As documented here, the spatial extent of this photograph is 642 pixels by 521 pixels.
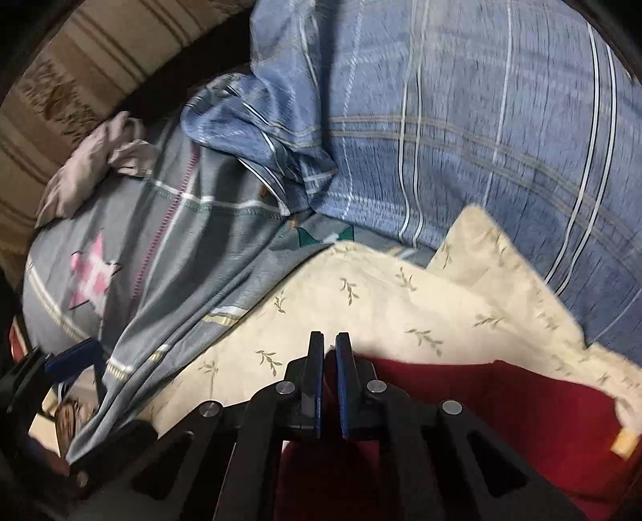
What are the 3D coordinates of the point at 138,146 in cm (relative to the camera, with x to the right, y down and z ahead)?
(-20.8, -14.1, 19.2)

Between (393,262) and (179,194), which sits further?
(179,194)

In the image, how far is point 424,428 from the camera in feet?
0.204

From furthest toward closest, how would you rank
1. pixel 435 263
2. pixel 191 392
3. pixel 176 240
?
pixel 176 240, pixel 435 263, pixel 191 392

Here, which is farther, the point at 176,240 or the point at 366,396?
the point at 176,240

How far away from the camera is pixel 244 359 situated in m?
0.133

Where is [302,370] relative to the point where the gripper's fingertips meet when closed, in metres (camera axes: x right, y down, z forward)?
(-0.009, 0.002, -0.038)

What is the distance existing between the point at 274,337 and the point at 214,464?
0.308ft

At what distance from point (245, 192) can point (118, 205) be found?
145 millimetres

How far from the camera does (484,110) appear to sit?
11.4cm

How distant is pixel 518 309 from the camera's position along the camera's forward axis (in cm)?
11.1

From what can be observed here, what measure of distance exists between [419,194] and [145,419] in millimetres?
276

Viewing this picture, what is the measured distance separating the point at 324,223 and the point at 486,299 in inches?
6.26

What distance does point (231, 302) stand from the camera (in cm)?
17.0

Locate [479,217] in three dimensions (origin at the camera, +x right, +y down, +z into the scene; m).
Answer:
(0.103, -0.036, 0.137)

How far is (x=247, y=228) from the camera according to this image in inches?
8.98

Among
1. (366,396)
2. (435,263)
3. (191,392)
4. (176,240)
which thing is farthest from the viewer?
(176,240)

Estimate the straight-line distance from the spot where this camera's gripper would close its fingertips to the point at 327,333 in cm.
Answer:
0.6

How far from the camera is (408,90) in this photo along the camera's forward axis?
0.150 metres

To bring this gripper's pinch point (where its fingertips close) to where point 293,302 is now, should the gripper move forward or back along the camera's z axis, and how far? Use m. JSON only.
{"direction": "forward", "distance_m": 0.029}

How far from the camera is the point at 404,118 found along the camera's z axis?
164mm

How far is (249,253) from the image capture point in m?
0.216

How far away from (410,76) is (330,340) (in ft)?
0.676

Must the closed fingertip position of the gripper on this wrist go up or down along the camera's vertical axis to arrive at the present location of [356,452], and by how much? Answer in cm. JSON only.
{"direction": "down", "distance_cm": 4.0}

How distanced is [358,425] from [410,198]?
18.8cm

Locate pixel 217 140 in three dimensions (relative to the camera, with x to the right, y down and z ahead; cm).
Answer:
(-11.2, -13.9, 21.7)
